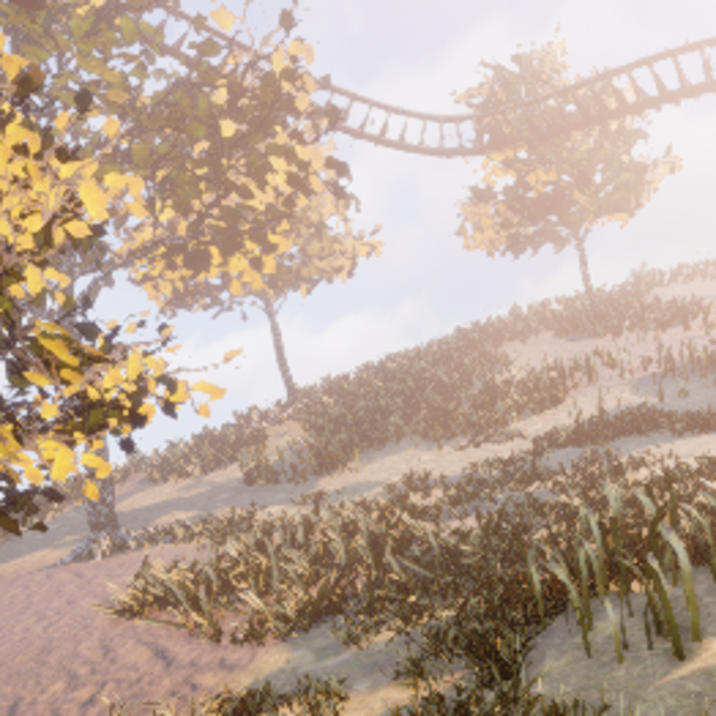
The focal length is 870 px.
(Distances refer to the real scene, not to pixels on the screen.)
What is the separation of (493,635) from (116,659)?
21.8 ft

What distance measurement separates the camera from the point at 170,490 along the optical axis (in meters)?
33.2

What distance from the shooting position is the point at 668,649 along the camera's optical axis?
7534mm

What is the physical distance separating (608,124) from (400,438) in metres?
17.8

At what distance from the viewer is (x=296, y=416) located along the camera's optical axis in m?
37.9

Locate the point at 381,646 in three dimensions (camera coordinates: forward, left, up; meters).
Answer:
(10.04, -0.27, -3.45)

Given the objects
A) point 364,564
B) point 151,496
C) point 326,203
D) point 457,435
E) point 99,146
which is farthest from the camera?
point 326,203

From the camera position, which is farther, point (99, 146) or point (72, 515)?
point (72, 515)

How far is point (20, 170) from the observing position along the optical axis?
7972 millimetres

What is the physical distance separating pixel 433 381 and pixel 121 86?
17.1 m

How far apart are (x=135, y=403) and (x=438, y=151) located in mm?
34591

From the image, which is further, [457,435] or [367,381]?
[367,381]

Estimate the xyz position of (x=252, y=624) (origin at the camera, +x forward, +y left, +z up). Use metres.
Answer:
(11.77, 1.46, -3.69)

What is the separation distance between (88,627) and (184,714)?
568 centimetres

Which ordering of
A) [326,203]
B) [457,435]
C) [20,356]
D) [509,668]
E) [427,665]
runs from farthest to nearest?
1. [326,203]
2. [457,435]
3. [427,665]
4. [509,668]
5. [20,356]

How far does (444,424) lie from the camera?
29893 mm

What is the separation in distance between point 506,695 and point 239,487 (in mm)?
23855

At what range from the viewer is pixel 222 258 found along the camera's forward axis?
29318mm

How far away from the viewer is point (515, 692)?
7057 mm

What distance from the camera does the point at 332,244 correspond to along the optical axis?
38.8 metres

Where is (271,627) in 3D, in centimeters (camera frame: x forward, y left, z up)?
(1151, 117, -366)

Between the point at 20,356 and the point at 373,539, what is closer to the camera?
the point at 20,356

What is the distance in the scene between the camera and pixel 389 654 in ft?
31.7
